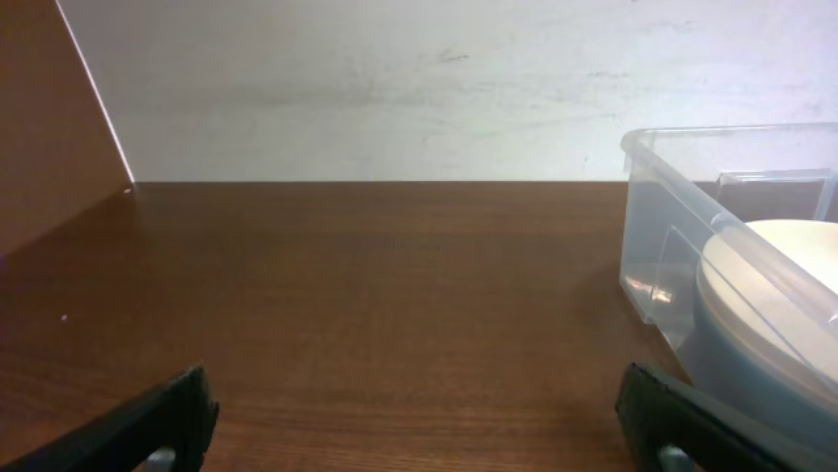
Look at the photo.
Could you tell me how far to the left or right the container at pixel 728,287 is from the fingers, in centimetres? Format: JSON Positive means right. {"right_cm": 19}
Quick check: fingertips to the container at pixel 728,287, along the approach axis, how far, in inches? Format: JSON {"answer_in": 6}
